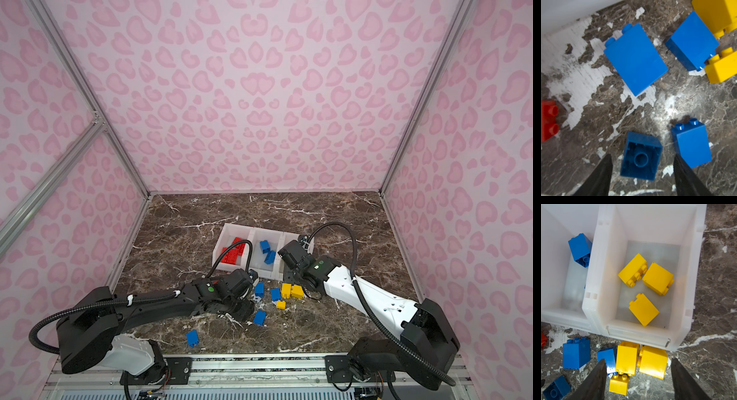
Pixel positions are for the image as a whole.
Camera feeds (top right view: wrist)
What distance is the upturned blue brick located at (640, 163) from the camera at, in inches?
Approximately 4.0 in.
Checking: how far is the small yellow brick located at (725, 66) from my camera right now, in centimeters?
Approximately 10.4 cm.
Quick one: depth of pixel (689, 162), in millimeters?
Approximately 111 mm.
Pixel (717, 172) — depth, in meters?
Approximately 0.133 m.
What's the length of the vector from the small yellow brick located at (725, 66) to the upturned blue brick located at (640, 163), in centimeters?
Approximately 11.9 cm.
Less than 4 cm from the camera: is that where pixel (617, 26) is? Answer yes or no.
No.
